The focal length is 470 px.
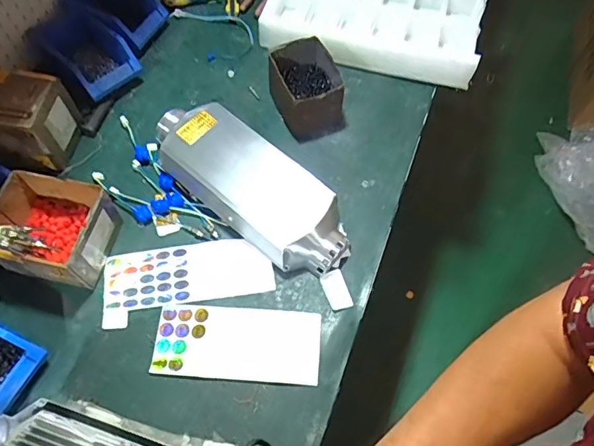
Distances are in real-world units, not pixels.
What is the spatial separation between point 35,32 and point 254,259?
23.46 inches

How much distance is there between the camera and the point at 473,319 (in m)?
1.754

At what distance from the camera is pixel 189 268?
2.480ft

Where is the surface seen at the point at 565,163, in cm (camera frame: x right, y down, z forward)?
(93.1, -20.7, 163.4)

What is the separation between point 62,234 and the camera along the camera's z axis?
758 mm

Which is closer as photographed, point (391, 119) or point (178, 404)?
point (178, 404)

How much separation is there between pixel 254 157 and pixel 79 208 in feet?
0.987

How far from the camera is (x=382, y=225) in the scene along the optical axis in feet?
2.694

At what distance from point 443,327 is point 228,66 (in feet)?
4.153

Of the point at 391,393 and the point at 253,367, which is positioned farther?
the point at 391,393

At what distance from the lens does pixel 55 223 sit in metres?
0.764

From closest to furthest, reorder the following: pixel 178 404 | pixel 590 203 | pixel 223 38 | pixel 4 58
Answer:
pixel 178 404
pixel 4 58
pixel 223 38
pixel 590 203

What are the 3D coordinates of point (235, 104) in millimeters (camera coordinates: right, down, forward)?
(-120, -230, 915)

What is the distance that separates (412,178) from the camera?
1695 millimetres

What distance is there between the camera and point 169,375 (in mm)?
677

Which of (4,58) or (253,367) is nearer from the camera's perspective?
(253,367)

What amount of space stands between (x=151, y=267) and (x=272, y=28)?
1.748 feet

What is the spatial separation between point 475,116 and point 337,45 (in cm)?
85.0

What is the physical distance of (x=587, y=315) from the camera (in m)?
0.315

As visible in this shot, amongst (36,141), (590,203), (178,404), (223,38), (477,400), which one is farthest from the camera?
(590,203)

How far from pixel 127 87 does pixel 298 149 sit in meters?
0.360

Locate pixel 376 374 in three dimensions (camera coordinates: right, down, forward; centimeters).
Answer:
(28.8, 55.2, 171.6)

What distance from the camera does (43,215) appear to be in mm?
768
